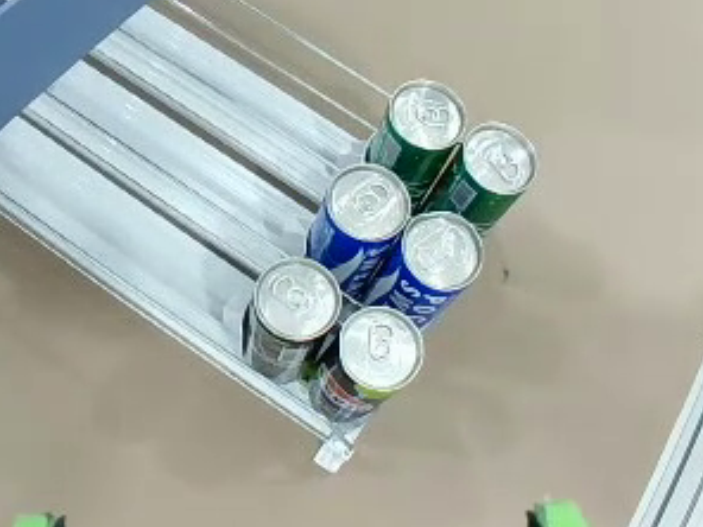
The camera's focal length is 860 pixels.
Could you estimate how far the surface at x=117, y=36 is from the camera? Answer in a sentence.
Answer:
The range from the camera to the surface at x=117, y=36 is 67.0 cm.
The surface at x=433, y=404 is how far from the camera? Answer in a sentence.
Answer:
Looking through the camera, the surface at x=433, y=404 is about 62.6 cm away.
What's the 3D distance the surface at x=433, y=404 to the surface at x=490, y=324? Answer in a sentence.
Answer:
The estimated distance from the surface at x=490, y=324 to the surface at x=433, y=404 is 8.1 cm.
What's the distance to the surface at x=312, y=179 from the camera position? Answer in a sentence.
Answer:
As far as I can tell, the surface at x=312, y=179 is 66.0 cm from the camera.
